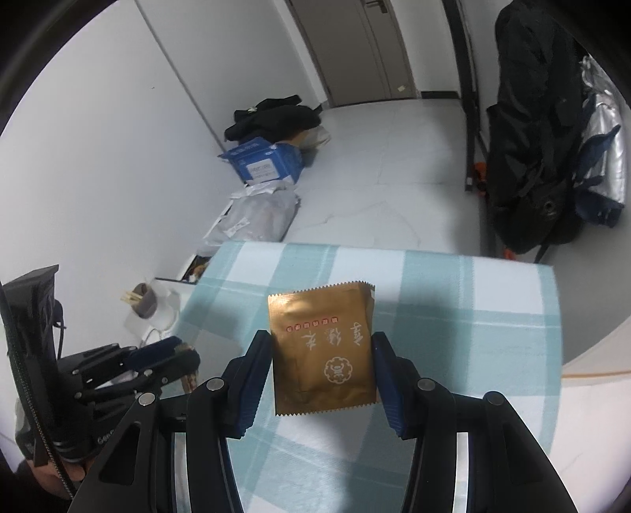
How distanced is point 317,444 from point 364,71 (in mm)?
2456

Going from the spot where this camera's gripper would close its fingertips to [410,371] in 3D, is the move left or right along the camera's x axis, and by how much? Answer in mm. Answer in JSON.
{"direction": "right", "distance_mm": 32}

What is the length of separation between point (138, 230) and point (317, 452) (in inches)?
39.67

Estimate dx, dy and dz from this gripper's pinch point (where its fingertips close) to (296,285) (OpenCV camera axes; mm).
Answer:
(-28, -24, 137)

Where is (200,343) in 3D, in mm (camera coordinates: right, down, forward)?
(-148, 85, 265)

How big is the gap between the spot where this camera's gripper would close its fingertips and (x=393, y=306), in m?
0.108

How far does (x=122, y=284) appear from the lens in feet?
2.369

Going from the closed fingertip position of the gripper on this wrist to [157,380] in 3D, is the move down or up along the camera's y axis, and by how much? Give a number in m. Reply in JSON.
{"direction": "down", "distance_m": 0.039}

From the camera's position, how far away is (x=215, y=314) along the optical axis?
0.933ft

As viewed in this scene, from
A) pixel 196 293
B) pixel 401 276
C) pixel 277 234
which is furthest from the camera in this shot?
pixel 277 234

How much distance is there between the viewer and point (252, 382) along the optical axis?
0.080m

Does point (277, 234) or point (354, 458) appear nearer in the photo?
point (354, 458)

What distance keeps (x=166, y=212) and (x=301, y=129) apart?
2.592ft

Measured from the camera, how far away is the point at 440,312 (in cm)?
19.5

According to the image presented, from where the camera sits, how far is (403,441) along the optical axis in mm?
146

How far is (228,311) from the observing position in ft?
0.920

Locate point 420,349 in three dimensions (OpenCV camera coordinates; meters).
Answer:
(0.083, 0.062, 0.185)

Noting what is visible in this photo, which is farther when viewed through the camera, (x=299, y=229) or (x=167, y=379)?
(x=299, y=229)

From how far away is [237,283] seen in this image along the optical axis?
0.302m

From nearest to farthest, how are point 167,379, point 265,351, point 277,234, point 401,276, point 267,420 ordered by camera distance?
point 265,351
point 167,379
point 267,420
point 401,276
point 277,234

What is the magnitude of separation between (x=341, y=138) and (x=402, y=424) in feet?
5.566

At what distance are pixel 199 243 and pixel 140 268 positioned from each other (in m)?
0.327

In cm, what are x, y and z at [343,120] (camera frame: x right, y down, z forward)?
(17.6, -124.0, 167.9)

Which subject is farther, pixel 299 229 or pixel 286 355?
pixel 299 229

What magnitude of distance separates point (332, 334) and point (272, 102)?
4.297ft

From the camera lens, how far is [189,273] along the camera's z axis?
1002mm

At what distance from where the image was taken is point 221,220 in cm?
103.7
